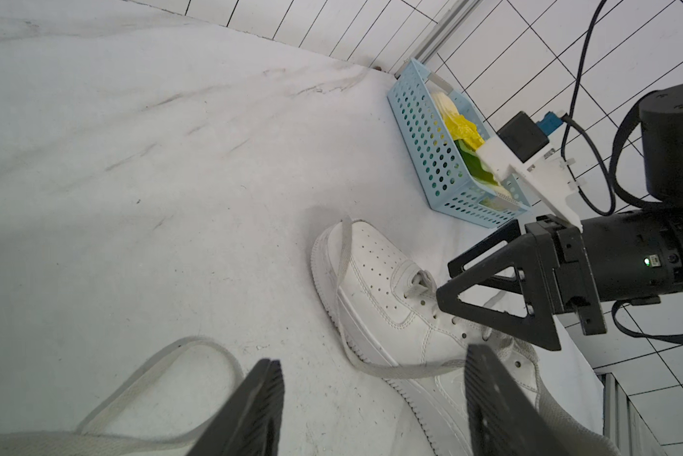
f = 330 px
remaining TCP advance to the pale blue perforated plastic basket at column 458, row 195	36.1 cm
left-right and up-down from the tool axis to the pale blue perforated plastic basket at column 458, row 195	right by 15.1 cm; down by 14.7 cm
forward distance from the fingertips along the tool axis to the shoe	11.4 cm
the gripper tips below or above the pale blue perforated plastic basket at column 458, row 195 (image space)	below
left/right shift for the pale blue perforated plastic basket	right by 15.1 cm
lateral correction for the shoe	right
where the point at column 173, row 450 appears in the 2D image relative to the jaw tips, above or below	below
